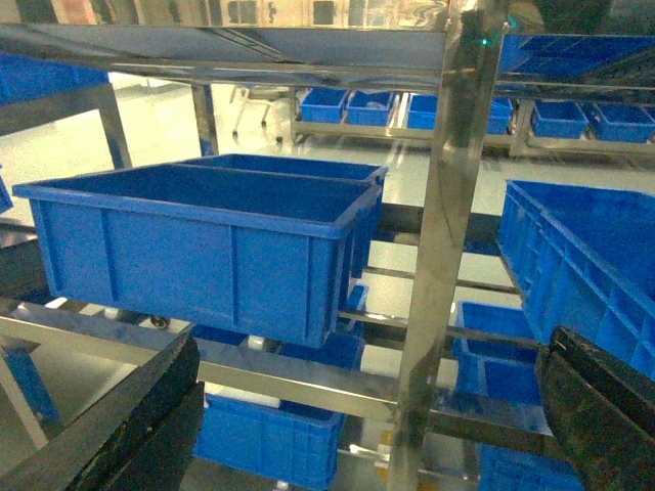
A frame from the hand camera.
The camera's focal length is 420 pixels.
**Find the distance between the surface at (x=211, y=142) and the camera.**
The surface at (x=211, y=142) sits about 47.3 in away.

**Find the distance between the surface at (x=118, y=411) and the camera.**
The surface at (x=118, y=411) sits about 2.9 in away.

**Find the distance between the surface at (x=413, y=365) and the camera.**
The surface at (x=413, y=365) sits about 17.2 in away.

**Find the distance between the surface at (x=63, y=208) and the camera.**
The surface at (x=63, y=208) sits about 22.2 in away.

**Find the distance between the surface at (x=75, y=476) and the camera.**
The surface at (x=75, y=476) sits about 2.5 in away.

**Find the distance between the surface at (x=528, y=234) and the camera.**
The surface at (x=528, y=234) sits about 30.0 in away.

